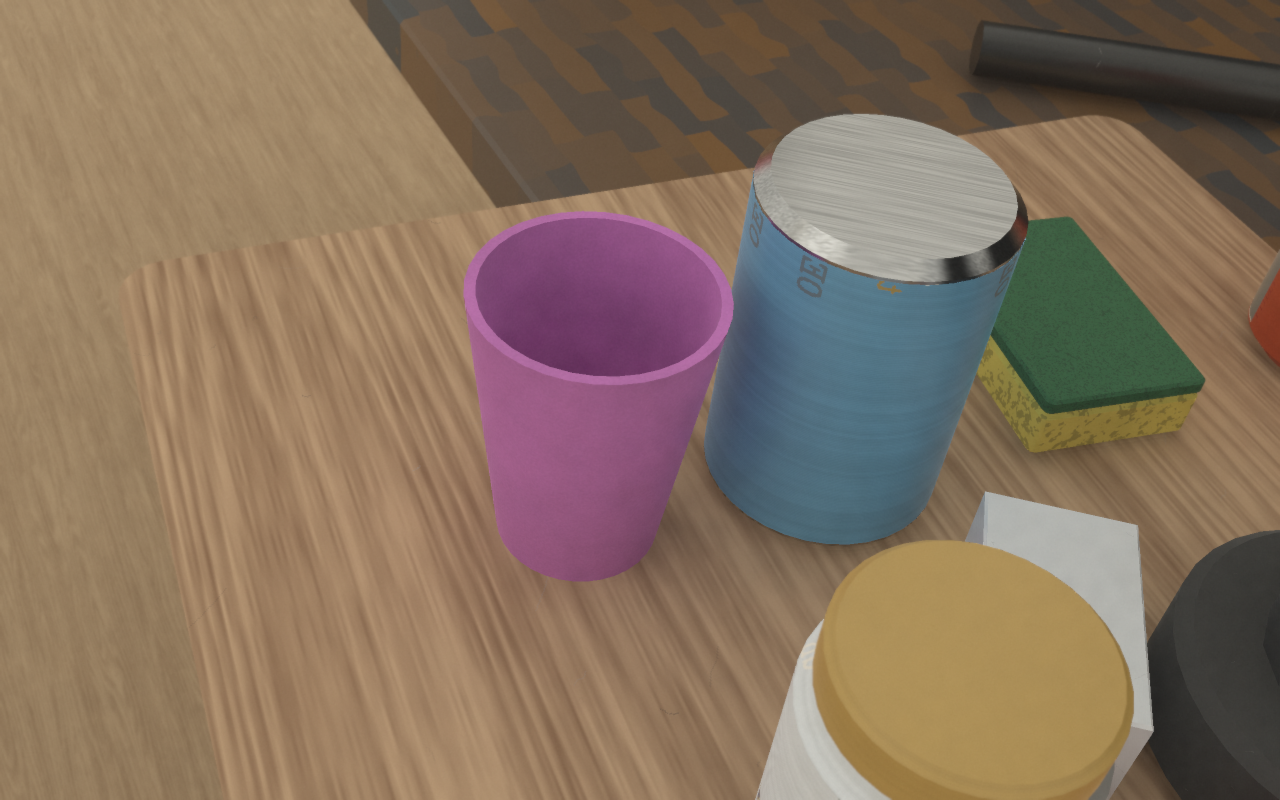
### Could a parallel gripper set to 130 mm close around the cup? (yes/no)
Yes

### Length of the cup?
102 mm

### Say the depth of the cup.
337 mm

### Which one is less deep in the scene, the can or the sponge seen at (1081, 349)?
The can

